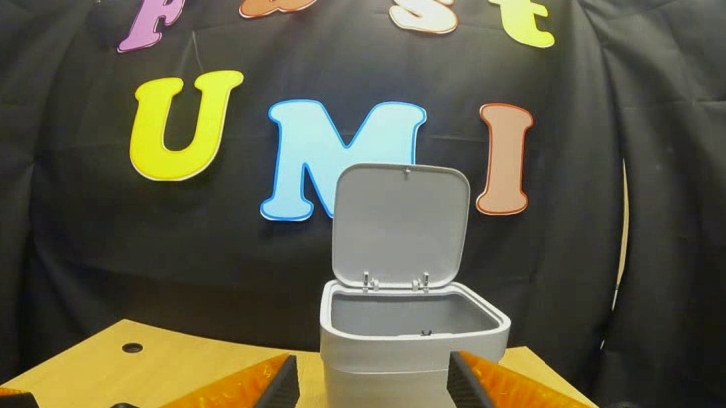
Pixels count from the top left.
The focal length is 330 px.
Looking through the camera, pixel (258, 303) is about sixty-eight centimetres away.
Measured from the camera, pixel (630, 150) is sixty centimetres away.
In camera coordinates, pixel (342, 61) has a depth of sixty-eight centimetres.
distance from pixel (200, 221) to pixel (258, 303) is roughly twenty-five centimetres
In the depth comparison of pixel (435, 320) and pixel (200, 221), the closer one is pixel (435, 320).
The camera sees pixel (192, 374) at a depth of forty-nine centimetres.
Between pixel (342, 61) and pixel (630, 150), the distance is seventy-eight centimetres.
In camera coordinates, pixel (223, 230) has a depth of sixty-six centimetres.
